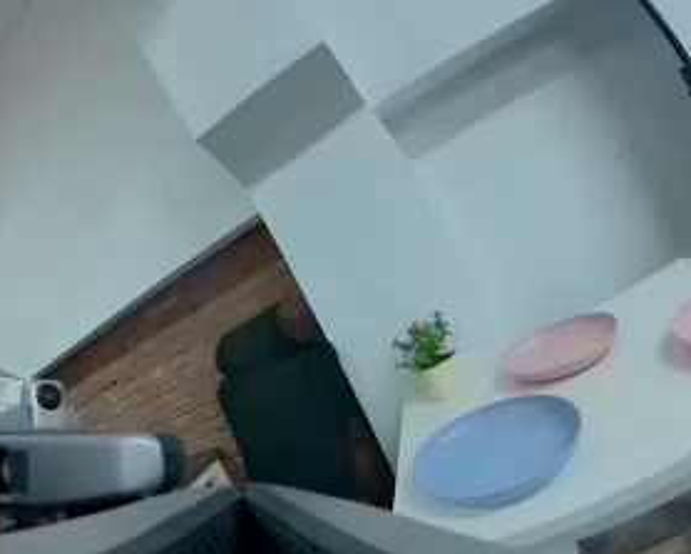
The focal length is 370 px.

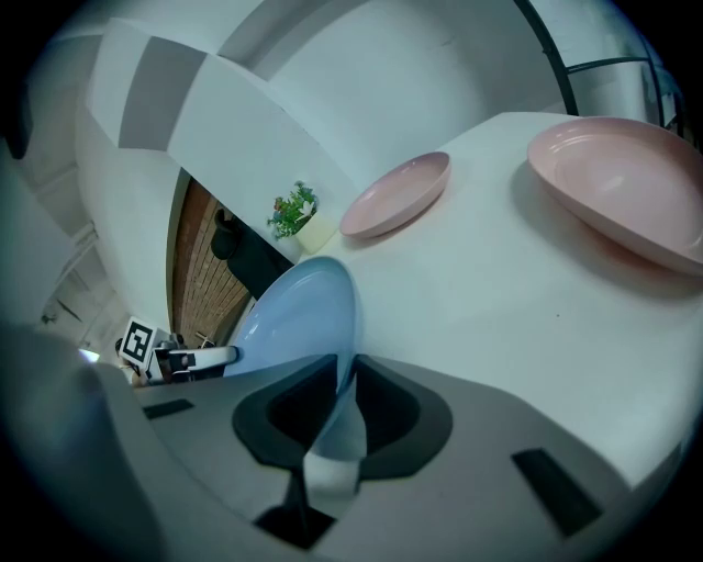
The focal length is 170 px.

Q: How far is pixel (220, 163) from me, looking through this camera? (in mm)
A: 417 mm
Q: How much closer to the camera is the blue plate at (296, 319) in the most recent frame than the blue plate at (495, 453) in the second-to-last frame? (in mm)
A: 325 mm
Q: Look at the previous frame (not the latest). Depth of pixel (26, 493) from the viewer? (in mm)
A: 110 mm
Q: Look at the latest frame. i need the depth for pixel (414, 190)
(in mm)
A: 298 mm
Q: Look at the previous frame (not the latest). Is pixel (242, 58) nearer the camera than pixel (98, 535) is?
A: no
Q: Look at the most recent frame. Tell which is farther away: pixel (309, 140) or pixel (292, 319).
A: pixel (309, 140)
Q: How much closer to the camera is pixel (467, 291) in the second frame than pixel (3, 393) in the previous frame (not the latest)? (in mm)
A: 28 mm
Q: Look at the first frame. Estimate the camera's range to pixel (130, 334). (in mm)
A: 1403 mm
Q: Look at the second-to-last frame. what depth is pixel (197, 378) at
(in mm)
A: 1364 mm
